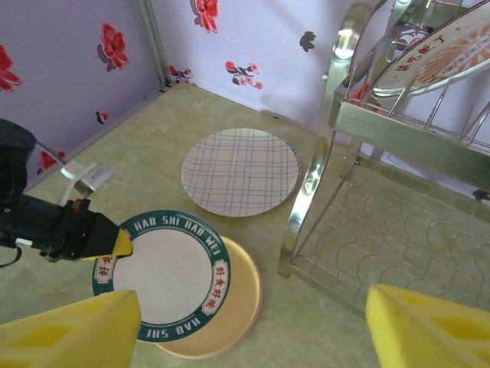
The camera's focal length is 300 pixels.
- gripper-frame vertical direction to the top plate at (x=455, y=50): Up
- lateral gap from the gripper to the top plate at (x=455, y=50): Right by 204 mm
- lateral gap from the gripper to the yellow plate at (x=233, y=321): Left by 23 mm
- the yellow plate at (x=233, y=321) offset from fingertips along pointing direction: 270 mm
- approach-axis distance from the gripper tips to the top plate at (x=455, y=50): 252 mm
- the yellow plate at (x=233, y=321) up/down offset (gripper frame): Down by 325 mm
